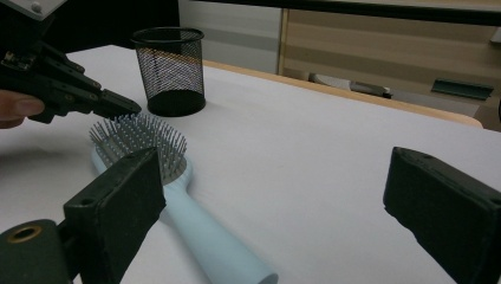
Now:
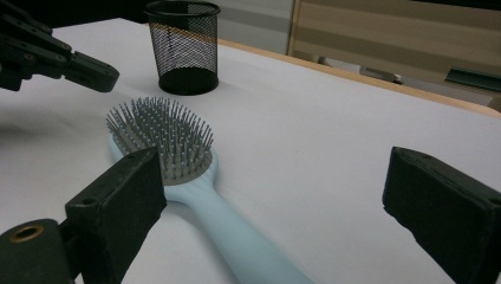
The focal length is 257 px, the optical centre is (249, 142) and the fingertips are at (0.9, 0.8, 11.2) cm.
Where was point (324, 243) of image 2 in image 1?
[311, 252]
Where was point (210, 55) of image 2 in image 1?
[196, 77]
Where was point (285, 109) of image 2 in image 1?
[271, 126]
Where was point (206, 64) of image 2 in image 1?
[192, 86]
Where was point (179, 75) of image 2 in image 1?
[166, 97]
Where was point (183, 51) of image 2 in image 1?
[169, 75]
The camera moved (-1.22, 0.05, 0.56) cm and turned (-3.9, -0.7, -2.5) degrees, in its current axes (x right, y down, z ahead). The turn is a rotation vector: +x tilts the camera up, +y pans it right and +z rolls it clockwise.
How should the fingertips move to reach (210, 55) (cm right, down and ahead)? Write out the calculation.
In image 1: (196, 77)
Lens distortion: small
With the camera's turn undone = (196, 77) rotated by (3.9, 0.7, 2.5) degrees = (202, 56)
Parallax in x = 202 - 210 = -8 px, too small to triangulate
Estimated depth ~ 32.5 cm
Right of the camera = (x - centre x) * depth / focal length = (210 - 249) * 32.5 / 257 = -4.9 cm
Down from the camera = (y - centre y) * depth / focal length = (55 - 142) * 32.5 / 257 = -11.0 cm
Offset = (right, down, depth) - fingertips = (-4.9, -11.0, 32.5) - (0.9, 0.8, 11.2) = (-5.8, -11.8, 21.3) cm
Would closing now pinch that exact spot? no
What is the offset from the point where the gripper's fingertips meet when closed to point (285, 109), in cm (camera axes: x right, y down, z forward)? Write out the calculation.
In image 1: (271, 126)
Lens distortion: small
With the camera's turn undone = (271, 126) rotated by (3.9, 0.7, 2.5) degrees = (275, 109)
Parallax in x = 275 - 285 = -10 px
Pixels from centre = 275 - 249 = 26 px
Depth = (focal length * move right - pixels from centre * move ahead) / parallax = (257 * (-1.22) - 26 * 0.56) / (-10) = (-313.54 - 14.56) / (-10) = -328.1 / (-10) = 32.8 cm
Right of the camera = (x - centre x) * depth / focal length = (285 - 249) * 32.8 / 257 = 4.6 cm
Down from the camera = (y - centre y) * depth / focal length = (109 - 142) * 32.8 / 257 = -4.2 cm
Offset = (right, down, depth) - fingertips = (4.6, -4.2, 32.8) - (0.9, 0.8, 11.2) = (3.7, -5.0, 21.6) cm
Would closing now pinch that exact spot? no
